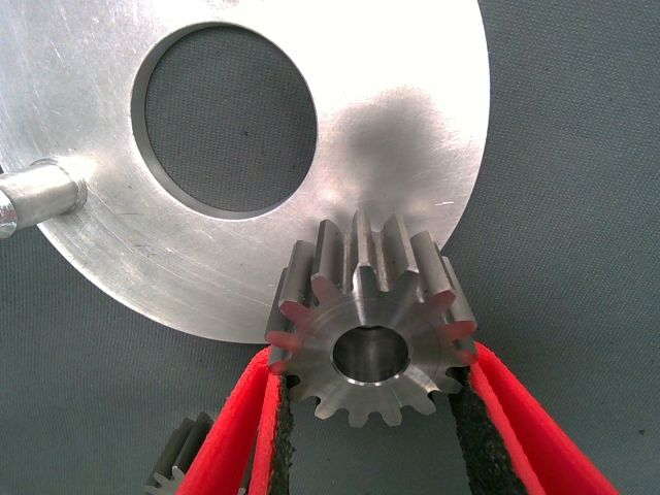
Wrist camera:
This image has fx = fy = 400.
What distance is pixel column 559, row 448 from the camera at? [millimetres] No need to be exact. approximately 62 mm
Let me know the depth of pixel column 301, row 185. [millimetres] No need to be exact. approximately 109 mm
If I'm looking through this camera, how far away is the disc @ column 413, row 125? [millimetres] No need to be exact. approximately 100 mm
